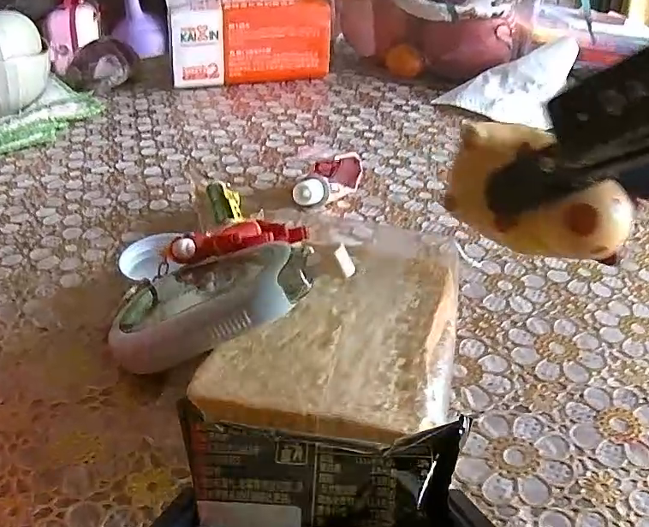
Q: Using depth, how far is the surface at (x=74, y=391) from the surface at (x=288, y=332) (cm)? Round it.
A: Estimated: 9 cm.
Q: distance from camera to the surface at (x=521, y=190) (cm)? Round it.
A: It's about 22 cm away.
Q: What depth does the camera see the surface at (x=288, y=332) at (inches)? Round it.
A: 9 in.
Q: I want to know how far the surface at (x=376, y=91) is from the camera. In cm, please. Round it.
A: 51 cm, roughly.
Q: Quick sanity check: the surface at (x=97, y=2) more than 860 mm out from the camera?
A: Yes
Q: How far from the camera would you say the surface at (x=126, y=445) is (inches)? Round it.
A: Roughly 8 in from the viewpoint.
